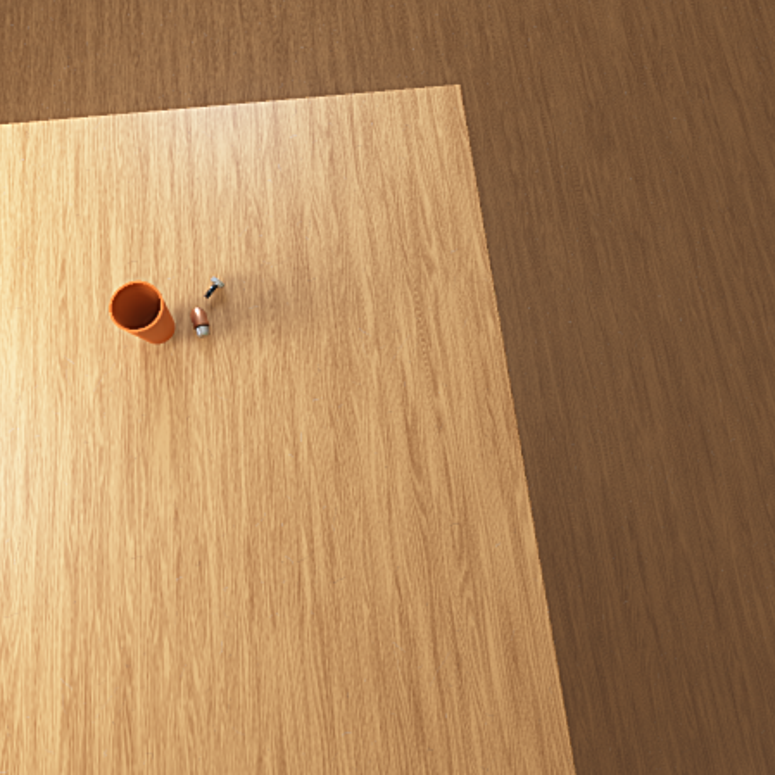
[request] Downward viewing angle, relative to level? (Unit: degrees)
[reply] 78
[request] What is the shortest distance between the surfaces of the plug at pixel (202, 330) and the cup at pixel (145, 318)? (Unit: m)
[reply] 0.023
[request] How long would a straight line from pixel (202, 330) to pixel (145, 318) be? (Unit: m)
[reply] 0.086
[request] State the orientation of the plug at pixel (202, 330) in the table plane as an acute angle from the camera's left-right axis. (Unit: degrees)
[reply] 71
